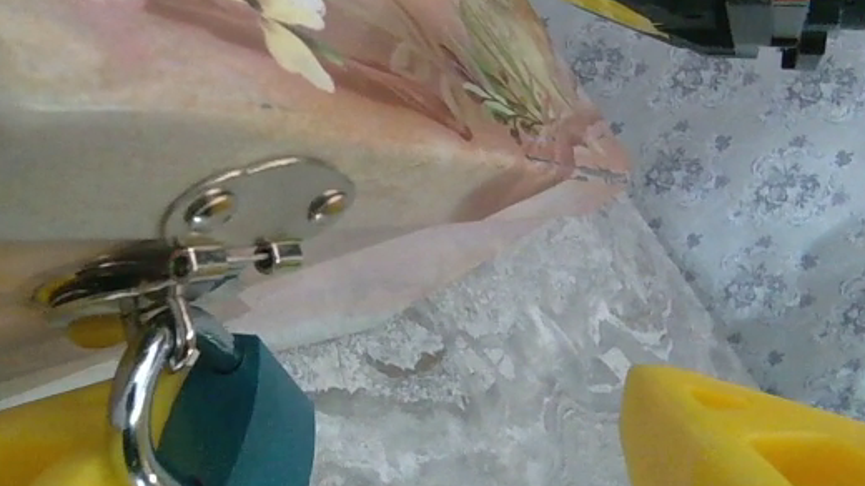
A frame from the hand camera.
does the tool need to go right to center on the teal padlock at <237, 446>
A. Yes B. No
B. No
